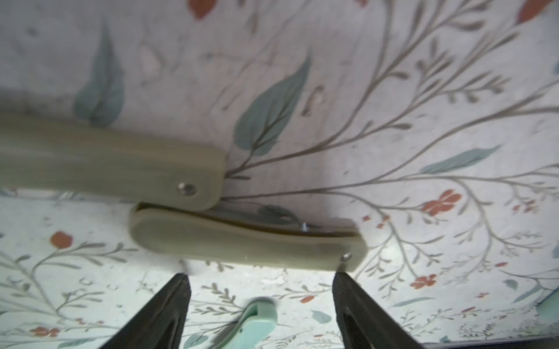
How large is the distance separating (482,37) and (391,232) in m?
0.068

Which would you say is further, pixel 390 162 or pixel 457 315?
pixel 457 315

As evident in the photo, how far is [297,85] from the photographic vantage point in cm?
5.2

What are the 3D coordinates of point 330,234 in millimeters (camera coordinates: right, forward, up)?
(27, 82, -24)

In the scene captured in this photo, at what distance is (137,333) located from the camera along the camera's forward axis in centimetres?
6.1

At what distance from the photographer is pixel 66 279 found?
0.088 metres

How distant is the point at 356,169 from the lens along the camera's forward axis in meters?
0.068

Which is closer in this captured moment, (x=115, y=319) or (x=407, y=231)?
(x=407, y=231)

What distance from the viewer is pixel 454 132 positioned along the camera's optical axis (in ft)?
0.204

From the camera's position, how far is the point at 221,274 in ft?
0.301

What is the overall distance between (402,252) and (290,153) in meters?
0.081

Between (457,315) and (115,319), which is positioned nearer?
(115,319)

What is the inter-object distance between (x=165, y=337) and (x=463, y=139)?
127 mm

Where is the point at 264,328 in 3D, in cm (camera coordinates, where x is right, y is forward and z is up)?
(-0.1, 11.7, -8.7)

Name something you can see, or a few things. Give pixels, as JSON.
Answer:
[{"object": "sage knife", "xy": [248, 242]}]

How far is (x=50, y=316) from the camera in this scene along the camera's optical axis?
105 mm

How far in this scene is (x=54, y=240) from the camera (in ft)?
0.244
